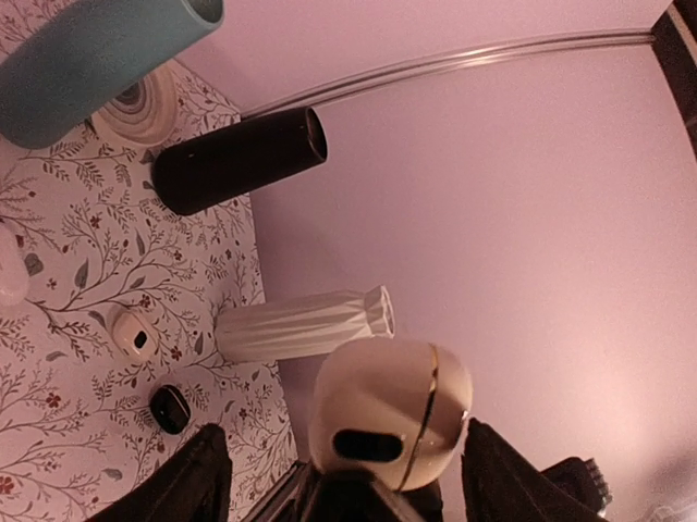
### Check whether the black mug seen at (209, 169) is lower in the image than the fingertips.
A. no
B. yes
A. no

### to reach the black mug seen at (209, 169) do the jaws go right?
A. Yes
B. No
B. No

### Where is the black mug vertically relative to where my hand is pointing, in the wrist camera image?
Up by 0.4 cm

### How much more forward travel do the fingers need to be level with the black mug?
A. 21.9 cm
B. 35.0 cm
B. 35.0 cm

